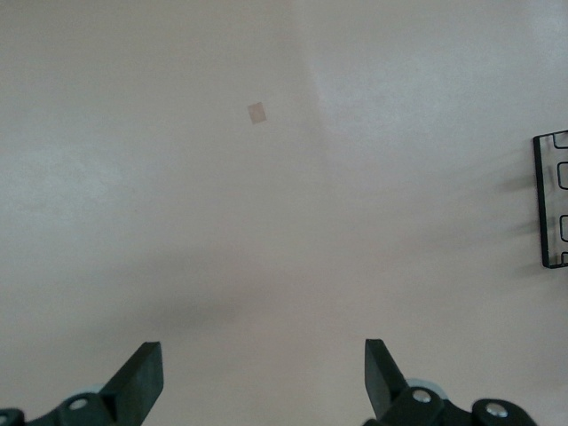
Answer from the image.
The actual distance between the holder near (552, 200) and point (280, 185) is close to 460mm.
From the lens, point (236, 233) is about 571mm away.
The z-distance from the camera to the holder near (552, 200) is 575mm.
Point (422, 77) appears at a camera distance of 549mm.
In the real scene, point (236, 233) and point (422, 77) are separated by 392mm, point to point.
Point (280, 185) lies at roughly 564mm from the camera.
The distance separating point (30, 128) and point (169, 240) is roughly 281mm.
